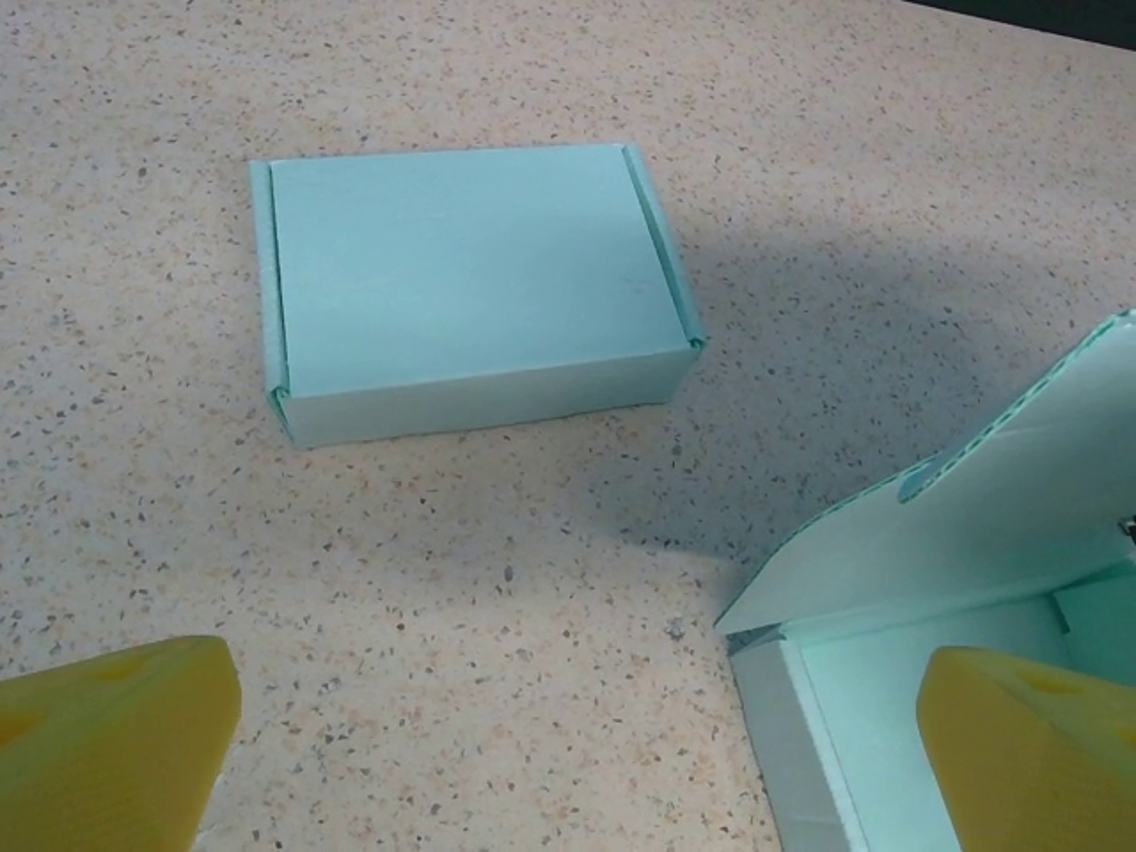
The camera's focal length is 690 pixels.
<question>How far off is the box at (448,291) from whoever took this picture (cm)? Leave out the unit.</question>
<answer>24.6</answer>
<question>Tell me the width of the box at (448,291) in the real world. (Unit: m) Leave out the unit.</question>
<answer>0.153</answer>
